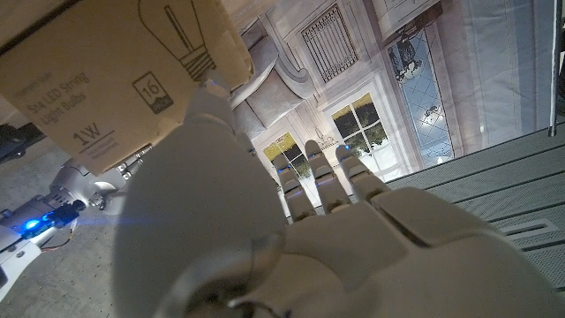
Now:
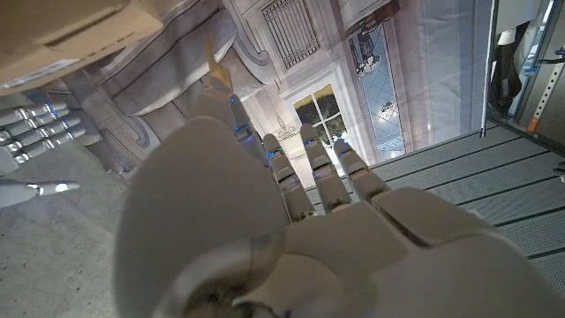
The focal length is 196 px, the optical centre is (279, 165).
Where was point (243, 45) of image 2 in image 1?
[283, 65]
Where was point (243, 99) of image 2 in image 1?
[283, 114]
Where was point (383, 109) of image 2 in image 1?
[427, 114]
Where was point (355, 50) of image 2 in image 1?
[395, 58]
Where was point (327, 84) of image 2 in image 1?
[366, 93]
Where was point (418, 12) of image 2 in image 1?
[464, 13]
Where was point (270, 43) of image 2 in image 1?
[309, 61]
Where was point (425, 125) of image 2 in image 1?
[477, 127]
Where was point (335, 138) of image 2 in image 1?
[375, 145]
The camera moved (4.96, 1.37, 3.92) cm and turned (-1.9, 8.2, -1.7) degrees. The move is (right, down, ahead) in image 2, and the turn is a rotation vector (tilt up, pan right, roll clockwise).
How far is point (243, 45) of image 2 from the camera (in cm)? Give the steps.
Same point in image 1: (283, 65)
Lens distortion: small, but non-square pixels can throw off triangulation
Depth by eye: about 69.8 cm
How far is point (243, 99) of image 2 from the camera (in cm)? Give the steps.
Same point in image 1: (283, 114)
Lens distortion: small
Corrected for the turn = (283, 114) rotated by (1.9, -8.2, 1.7) degrees = (256, 106)
Parallax in x = 256 - 243 = 13 px
Pixels from centre = 256 - 279 = -23 px
Depth = (focal length * move right - pixels from centre * move ahead) / parallax = (196 * 4.96 - (-23) * 3.92) / 13 = (972.16 - (-90.16)) / 13 = 1062.32 / 13 = 81.7 cm
